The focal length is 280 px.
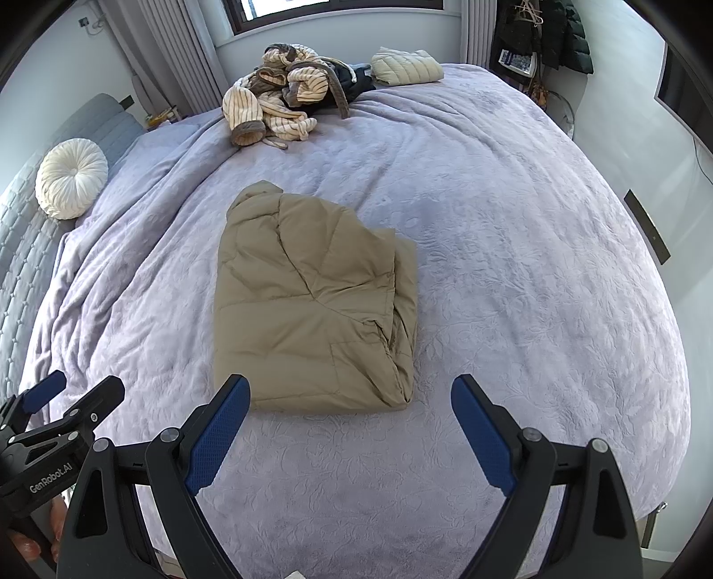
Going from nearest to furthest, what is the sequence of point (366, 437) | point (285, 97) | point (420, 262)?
point (366, 437) → point (420, 262) → point (285, 97)

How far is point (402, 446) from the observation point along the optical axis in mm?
303

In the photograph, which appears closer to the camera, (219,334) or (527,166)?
(219,334)

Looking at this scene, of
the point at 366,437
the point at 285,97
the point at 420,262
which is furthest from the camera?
the point at 285,97

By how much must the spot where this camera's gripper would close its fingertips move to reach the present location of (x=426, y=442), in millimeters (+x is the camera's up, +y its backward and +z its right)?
(-128, -172, 89)

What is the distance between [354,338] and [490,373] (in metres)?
0.19

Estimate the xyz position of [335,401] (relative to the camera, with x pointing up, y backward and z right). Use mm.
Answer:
(-110, -310, -19)

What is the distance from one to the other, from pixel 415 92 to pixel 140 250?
3.367 feet

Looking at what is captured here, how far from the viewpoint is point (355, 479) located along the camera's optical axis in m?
0.29

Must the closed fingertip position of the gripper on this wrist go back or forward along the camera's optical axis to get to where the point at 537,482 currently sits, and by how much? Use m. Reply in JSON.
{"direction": "back", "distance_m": 0.078}

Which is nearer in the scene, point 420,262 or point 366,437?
point 366,437

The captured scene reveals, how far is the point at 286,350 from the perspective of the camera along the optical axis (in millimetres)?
327

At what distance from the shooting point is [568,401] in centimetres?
29.3

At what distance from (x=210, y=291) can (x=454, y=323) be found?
430 millimetres

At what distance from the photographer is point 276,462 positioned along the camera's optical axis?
31.4 centimetres

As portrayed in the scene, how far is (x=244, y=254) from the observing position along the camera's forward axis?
36.1 centimetres

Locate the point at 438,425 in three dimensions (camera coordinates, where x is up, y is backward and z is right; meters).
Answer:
(-0.146, -0.308, 0.106)

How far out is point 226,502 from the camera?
0.30 m

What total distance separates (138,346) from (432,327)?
57.8 centimetres

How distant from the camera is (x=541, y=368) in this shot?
0.33 m

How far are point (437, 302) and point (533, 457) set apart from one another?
34.3cm

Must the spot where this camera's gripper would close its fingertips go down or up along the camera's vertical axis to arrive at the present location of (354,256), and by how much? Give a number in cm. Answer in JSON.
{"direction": "up", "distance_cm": 10.7}

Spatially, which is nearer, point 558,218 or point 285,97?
point 558,218

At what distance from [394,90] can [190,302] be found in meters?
0.96

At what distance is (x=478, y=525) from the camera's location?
0.820 ft

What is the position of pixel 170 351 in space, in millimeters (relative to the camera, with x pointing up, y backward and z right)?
(-84, -440, -343)

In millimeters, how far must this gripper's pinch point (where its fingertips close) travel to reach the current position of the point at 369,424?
221
